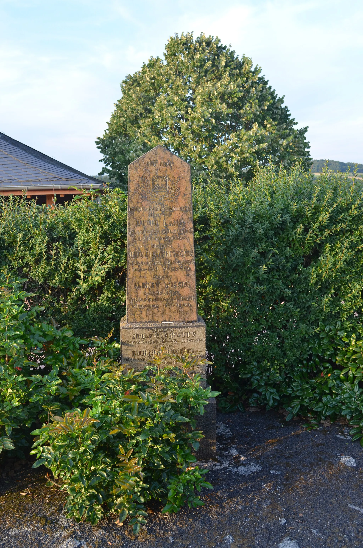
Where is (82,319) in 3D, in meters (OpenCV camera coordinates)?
(-1.09, 0.51, 4.54)

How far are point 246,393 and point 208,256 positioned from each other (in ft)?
5.77

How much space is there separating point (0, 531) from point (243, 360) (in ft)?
9.21

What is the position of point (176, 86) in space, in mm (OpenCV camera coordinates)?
(-242, -10040, 22031)

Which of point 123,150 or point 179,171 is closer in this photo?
point 179,171

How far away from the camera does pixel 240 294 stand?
442 centimetres

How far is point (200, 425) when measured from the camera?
3.61m

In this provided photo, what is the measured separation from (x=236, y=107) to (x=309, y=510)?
21773mm

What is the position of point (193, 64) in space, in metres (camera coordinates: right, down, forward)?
(0.65, -11.18, 21.97)

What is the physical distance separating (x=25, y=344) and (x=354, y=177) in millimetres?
4013

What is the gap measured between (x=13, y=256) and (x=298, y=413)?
3.61 m

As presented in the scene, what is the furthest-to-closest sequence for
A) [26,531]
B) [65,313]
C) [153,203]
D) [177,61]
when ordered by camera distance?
[177,61]
[65,313]
[153,203]
[26,531]

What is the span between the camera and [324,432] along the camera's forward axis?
13.6ft

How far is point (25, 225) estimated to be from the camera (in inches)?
181

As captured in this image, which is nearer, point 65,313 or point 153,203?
point 153,203

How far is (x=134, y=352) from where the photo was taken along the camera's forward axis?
3830mm

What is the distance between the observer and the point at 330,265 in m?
4.32

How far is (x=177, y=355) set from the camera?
3469 millimetres

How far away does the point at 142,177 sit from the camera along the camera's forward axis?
3904 mm

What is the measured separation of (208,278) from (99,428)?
7.10ft

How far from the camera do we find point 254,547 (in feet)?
8.48

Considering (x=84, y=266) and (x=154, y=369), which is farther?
(x=84, y=266)

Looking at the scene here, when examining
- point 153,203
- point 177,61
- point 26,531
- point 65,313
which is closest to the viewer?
point 26,531
